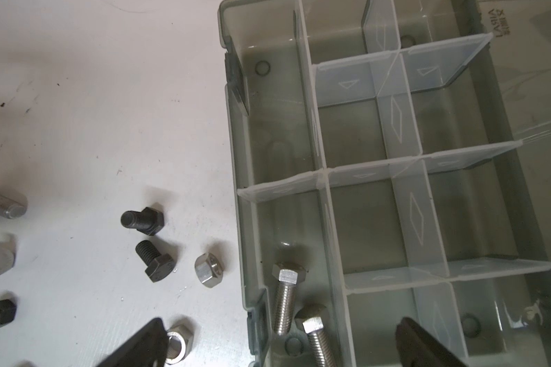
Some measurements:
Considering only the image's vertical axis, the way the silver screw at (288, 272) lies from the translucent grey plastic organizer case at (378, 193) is down.
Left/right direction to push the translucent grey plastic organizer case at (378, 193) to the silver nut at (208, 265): left.
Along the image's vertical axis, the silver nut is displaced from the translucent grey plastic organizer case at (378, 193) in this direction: down.
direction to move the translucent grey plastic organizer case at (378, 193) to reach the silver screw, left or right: left
